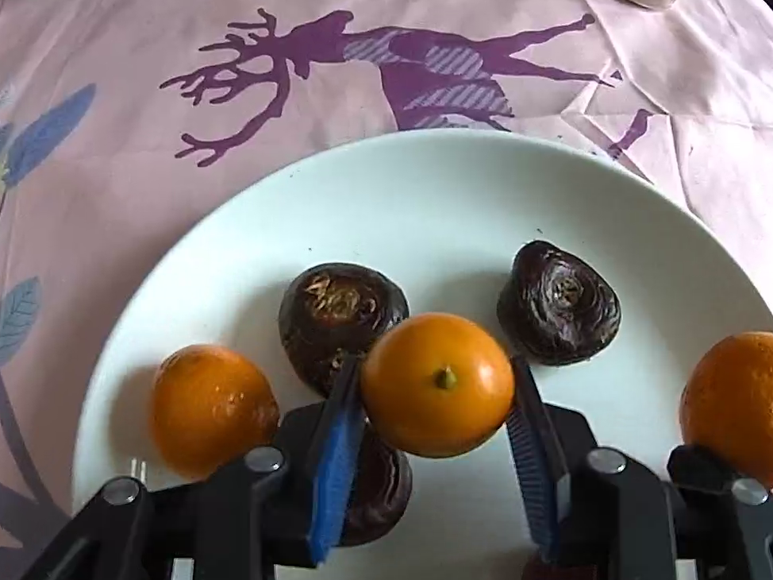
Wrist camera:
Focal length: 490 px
[request] Suppose I rotate this shot 90° clockwise to make it portrait. Will the small smooth orange @ (439, 383) sit lower or higher in the frame than the dark round fruit @ (558, 307)?
[A] lower
[B] higher
[reply] B
[request] From the camera's perspective, is 'to the left of the dark round fruit @ (558, 307)' a wrong description of where the small smooth orange @ (439, 383) is?
[A] yes
[B] no
[reply] B
[request] Suppose one were moved onto the camera's line of sight to the other, both keeping their distances. Which of the dark round fruit @ (558, 307) or the small smooth orange @ (439, 383) would be blocked?
[A] the dark round fruit
[B] the small smooth orange
[reply] A
